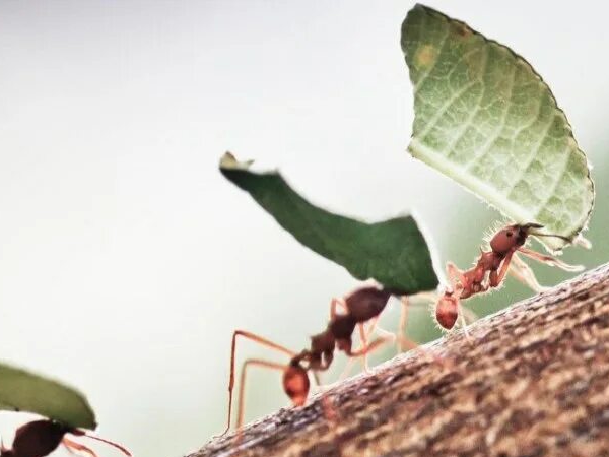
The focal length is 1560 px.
the small green leaf @ (342, 234) distance from the ant @ (319, 346) = 0.016 m
the small green leaf @ (342, 234) tip-to-tip length = 0.014 m
